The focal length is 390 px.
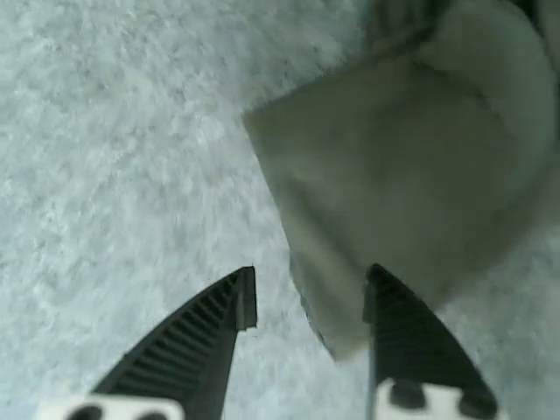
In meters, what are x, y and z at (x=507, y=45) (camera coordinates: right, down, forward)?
(0.092, -0.066, 0.158)

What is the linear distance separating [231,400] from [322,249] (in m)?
0.10

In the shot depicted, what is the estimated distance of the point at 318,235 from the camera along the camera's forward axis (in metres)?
0.19

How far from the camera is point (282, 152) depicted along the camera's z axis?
0.576ft

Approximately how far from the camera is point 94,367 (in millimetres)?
217

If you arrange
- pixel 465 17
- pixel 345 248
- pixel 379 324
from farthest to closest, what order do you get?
pixel 345 248
pixel 465 17
pixel 379 324

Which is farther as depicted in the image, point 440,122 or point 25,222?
point 25,222

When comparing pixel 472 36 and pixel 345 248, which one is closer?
pixel 472 36

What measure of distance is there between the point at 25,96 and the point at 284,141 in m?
0.12

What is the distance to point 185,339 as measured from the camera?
0.318 ft

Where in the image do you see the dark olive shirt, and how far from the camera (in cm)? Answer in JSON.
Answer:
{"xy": [412, 157], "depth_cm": 17.4}

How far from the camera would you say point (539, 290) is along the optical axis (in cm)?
19.1

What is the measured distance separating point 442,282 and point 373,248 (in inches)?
1.52

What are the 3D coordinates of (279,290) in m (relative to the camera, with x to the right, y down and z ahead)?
(0.001, 0.040, 0.197)

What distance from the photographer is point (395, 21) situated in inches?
6.23

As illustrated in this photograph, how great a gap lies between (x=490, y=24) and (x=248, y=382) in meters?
0.20

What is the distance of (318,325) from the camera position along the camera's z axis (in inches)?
7.98

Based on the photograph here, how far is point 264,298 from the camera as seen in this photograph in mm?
199
